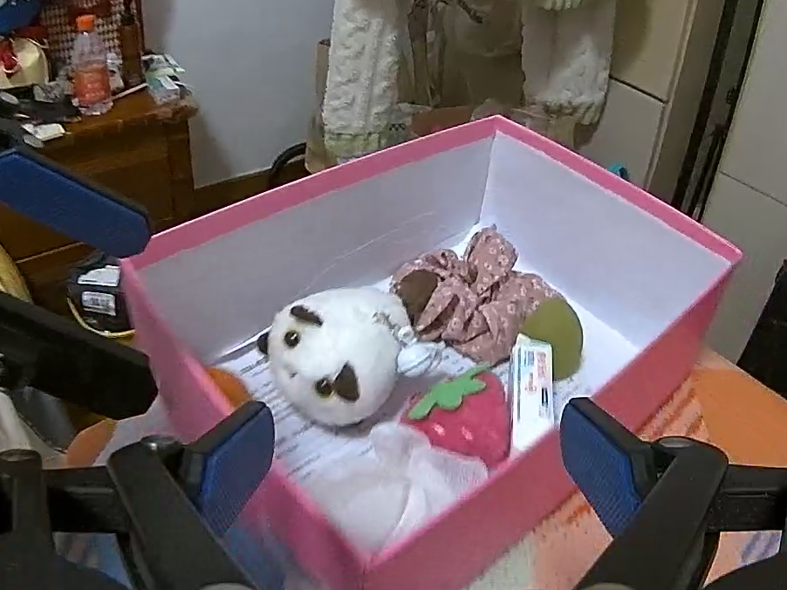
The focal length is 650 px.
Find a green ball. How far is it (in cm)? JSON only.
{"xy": [557, 333], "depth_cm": 38.7}
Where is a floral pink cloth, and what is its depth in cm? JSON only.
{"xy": [477, 298], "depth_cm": 41.7}
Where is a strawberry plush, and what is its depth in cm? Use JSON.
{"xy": [466, 411], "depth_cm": 33.4}
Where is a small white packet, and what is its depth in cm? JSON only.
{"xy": [531, 373], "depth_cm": 35.1}
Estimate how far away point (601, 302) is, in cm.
44.4
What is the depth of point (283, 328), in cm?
34.2
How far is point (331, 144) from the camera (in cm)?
108.4
